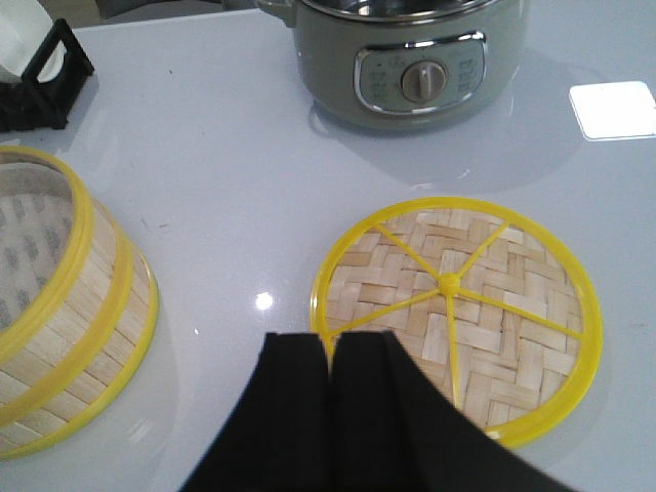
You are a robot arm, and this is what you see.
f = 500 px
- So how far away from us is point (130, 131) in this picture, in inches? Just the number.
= 24.0
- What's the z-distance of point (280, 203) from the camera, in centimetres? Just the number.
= 51.4
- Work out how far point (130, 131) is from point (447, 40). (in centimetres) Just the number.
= 38.1
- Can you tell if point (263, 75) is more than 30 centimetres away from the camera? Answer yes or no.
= Yes.
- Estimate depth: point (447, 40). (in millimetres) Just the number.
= 442
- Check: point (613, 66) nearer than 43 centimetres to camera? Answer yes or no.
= No.
